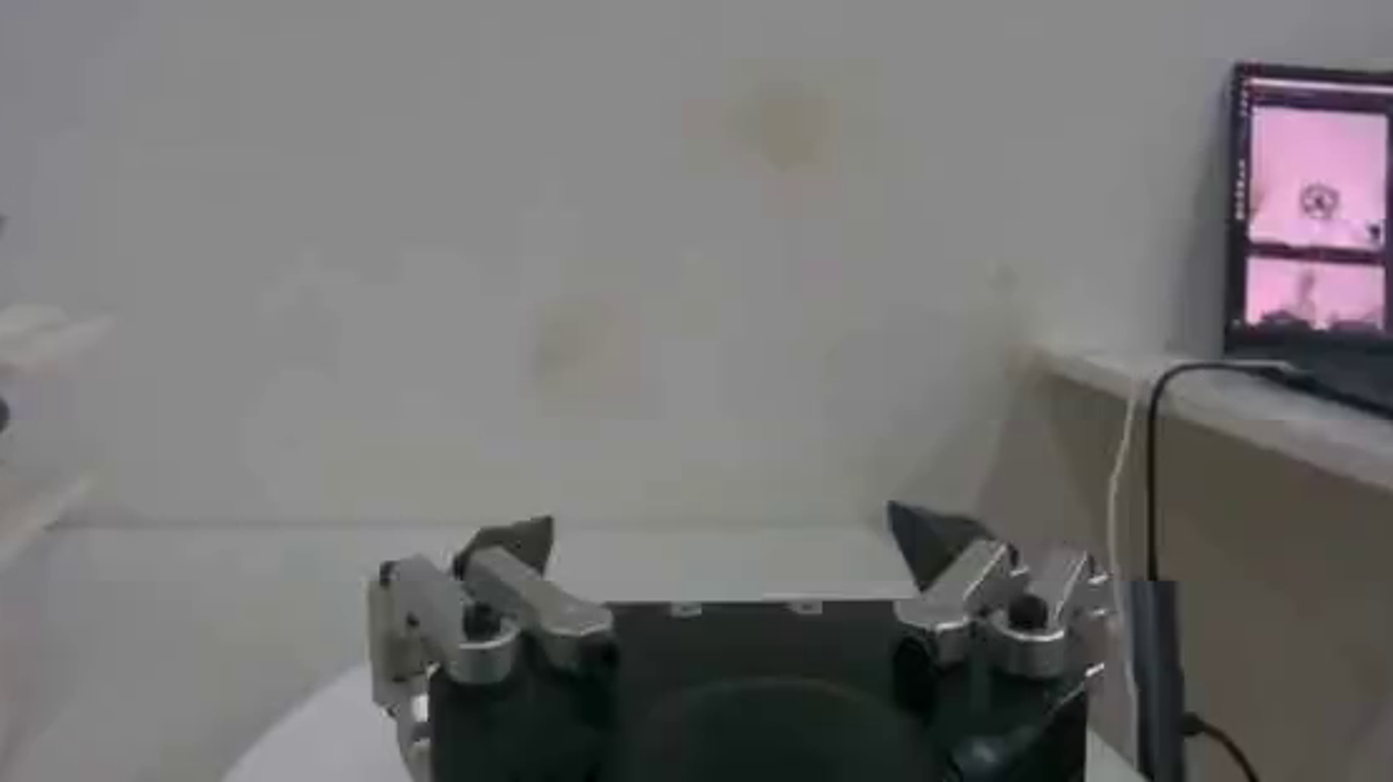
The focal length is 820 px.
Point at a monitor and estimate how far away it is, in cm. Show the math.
Location: (1359, 212)
Edges: (1354, 349), (1359, 72)
Size in the image = √((1359 - 1354)² + (349 - 72)²) = 277 px
True size ≈ 22.8 cm
Distance from the camera = focal length · true size / size in the image = 820 · 22.8 / 277 = 67.5 cm
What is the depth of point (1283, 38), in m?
0.673
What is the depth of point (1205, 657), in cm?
72.7
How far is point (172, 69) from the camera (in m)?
0.544
